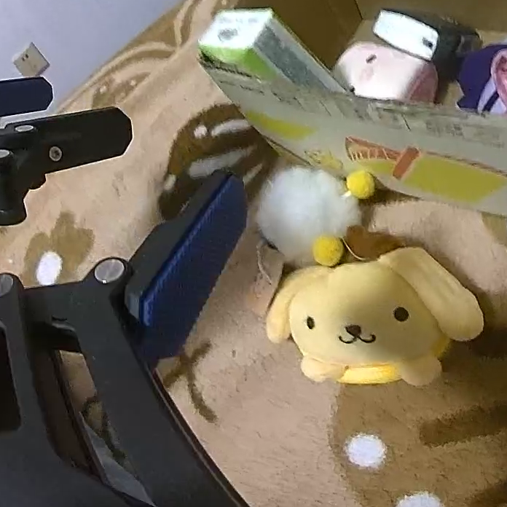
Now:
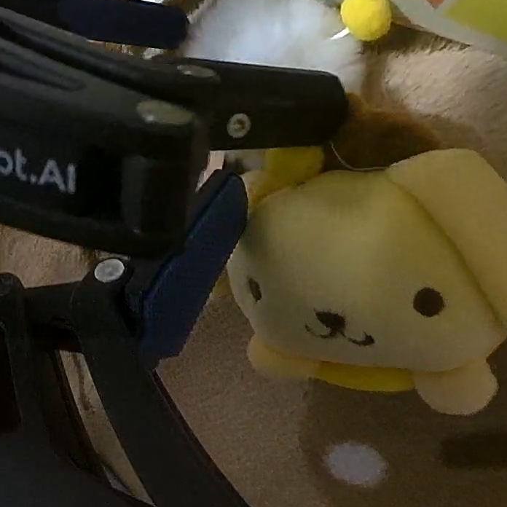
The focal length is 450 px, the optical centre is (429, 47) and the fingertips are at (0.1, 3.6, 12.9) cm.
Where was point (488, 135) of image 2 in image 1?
[433, 245]
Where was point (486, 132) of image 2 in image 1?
[432, 243]
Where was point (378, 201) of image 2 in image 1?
[373, 271]
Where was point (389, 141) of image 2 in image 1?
[378, 246]
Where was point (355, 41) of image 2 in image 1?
[355, 198]
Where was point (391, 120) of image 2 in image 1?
[378, 237]
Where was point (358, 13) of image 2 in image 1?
[356, 183]
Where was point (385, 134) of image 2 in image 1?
[376, 243]
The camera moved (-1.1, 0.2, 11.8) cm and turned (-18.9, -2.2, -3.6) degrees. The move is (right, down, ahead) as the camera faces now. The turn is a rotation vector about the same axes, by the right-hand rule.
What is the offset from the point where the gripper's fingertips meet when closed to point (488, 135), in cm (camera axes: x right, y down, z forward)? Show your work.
In image 1: (433, 245)
Lens distortion: too large to triangulate
Depth by eye: about 14.0 cm
Right of the camera = (x - centre x) * depth / focal length = (488 - 429) * 14.0 / 450 = 1.8 cm
Down from the camera = (y - centre y) * depth / focal length = (135 - 47) * 14.0 / 450 = 2.7 cm
Offset = (right, down, depth) - fingertips = (1.8, 2.7, 14.0) - (0.1, 3.6, 12.9) = (1.7, -0.9, 1.1) cm
If I closed now, would that point be between the fingertips? maybe
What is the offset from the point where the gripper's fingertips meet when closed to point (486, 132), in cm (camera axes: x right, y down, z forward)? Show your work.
In image 1: (432, 243)
Lens distortion: too large to triangulate
Depth by eye: about 14.1 cm
Right of the camera = (x - centre x) * depth / focal length = (486 - 429) * 14.1 / 450 = 1.8 cm
Down from the camera = (y - centre y) * depth / focal length = (132 - 47) * 14.1 / 450 = 2.7 cm
Offset = (right, down, depth) - fingertips = (1.8, 2.7, 14.1) - (0.1, 3.6, 12.9) = (1.7, -0.9, 1.2) cm
If I closed now, would that point be between the fingertips? maybe
